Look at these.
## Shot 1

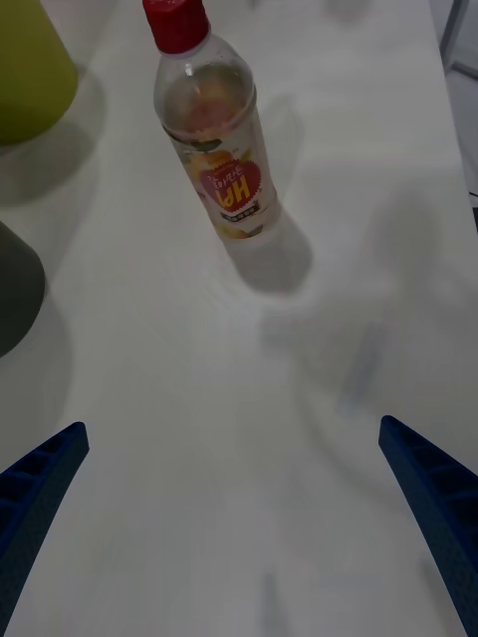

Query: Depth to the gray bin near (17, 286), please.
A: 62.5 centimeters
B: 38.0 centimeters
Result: B
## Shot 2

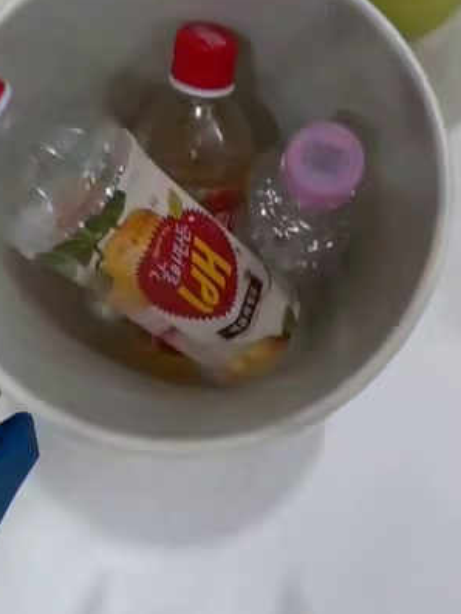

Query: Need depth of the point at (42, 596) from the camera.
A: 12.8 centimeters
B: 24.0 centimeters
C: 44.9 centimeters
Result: C
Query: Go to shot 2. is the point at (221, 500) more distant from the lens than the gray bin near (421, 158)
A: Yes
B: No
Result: A
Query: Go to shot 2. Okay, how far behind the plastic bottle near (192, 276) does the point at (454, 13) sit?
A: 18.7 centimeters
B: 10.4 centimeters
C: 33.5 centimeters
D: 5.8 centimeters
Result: A
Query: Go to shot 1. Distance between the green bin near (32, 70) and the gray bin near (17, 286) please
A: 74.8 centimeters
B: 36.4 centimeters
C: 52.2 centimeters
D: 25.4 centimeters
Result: D
